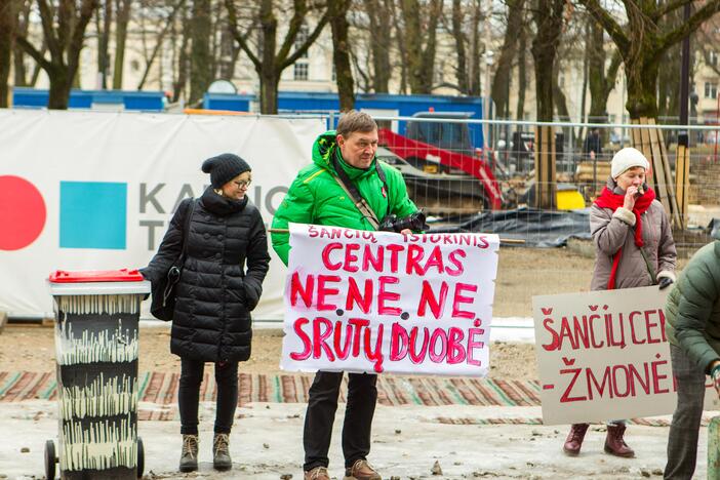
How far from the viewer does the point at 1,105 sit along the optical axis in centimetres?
1998

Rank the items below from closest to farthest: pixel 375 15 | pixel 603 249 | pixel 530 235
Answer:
pixel 603 249 → pixel 530 235 → pixel 375 15

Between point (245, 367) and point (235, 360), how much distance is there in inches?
147

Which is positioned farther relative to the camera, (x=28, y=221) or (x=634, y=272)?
(x=28, y=221)

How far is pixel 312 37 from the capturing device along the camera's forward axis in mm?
25078

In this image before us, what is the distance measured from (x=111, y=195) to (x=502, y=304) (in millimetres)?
4030

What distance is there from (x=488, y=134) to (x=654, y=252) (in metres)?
7.62

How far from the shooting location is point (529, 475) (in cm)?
659

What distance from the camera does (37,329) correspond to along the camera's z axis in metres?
11.4

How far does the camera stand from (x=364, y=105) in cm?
3522

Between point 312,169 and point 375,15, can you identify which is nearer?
point 312,169

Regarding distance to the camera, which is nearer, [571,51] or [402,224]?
[402,224]

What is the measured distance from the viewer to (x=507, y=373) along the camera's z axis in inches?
398

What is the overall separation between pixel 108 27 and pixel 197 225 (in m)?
29.9

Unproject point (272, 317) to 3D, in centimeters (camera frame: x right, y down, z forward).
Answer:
(-80, 71, 1120)

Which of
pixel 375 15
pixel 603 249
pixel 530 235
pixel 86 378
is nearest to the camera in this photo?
pixel 86 378

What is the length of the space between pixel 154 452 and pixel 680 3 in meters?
12.3

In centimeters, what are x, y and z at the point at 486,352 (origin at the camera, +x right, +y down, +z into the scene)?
(66, 58, 636)

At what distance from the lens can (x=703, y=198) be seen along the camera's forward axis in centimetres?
1212

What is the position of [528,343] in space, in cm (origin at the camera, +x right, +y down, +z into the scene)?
(150, 92, 1088)

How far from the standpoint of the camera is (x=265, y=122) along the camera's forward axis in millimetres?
10977

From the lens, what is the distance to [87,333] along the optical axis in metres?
5.91

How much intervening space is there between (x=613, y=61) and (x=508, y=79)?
703 centimetres
